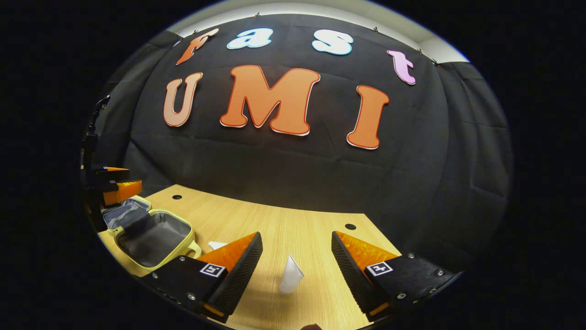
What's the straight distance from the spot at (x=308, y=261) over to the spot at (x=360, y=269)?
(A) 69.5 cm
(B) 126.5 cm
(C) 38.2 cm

C

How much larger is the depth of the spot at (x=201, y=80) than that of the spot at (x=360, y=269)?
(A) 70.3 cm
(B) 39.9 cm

B

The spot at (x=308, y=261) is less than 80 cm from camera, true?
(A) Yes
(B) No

A

